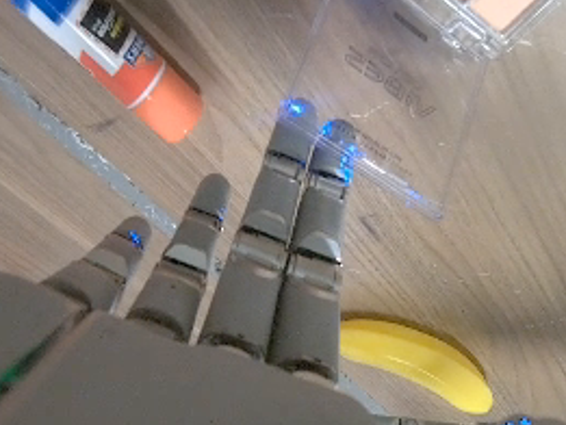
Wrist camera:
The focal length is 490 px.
- further back: the glue stick located at column 83, row 22 or pixel column 172, row 196: Pixel column 172, row 196.
- front-most of pixel column 252, row 20, pixel column 187, row 178: Pixel column 252, row 20.
- pixel column 44, row 237 camera depth: 0.40 m.
- dist pixel column 105, row 126 to the glue stick located at column 83, row 22: 0.09 m.
- depth of pixel column 400, row 24: 0.20 m.
- depth of pixel column 374, row 371: 0.46 m.
- lens-to-pixel column 105, row 126 distance: 0.28 m.
